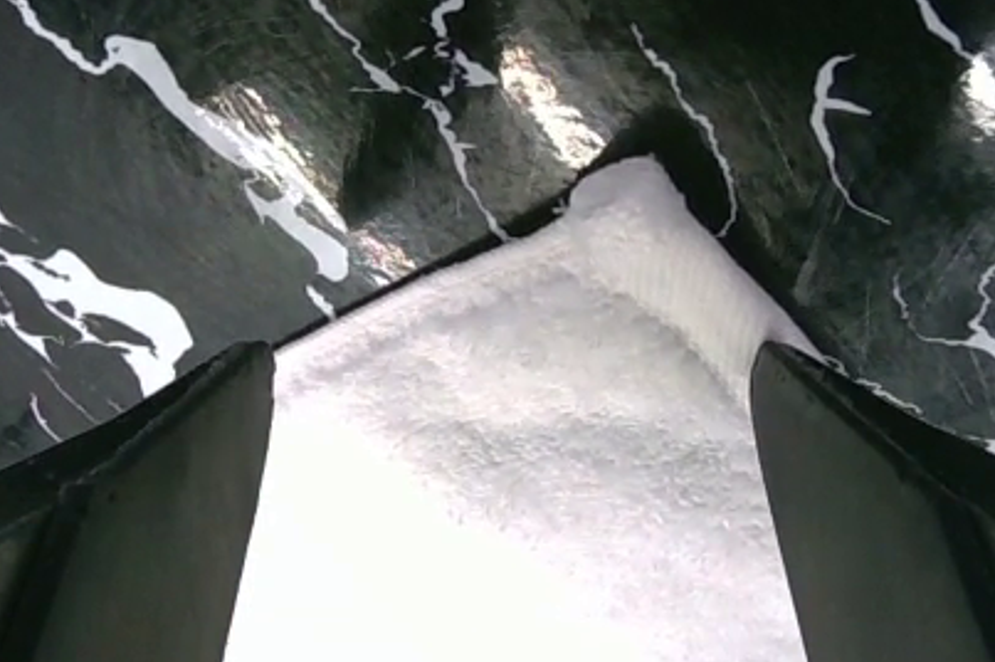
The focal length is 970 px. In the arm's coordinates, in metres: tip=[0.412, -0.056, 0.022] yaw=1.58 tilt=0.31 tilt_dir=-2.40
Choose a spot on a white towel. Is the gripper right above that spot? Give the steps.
White towel: at (514, 608)
Going straight down, the gripper lands at: (523, 319)
Offset right in the image ≈ -0.003 m
Offset up in the image ≈ -0.084 m
Image right, in the arm's axes = (cos(yaw), sin(yaw)) = (cos(1.58), sin(1.58)) = (-0.009, 1.000)
Image up, in the arm's axes = (-sin(yaw), cos(yaw)) = (-1.000, -0.009)
Move = offset right × image right + offset up × image up = -0.003 × (-0.009, 1.000) + (-0.084) × (-1.000, -0.009) = (0.084, -0.002) m
New position = tip + move = (0.412, -0.056) + (0.084, -0.002) = (0.496, -0.058) m
Length of the move = √(0.084² + (-0.002)²) = 0.084 m
Lined up (within 0.02 m)? 0.084 ≥ 0.02, so no
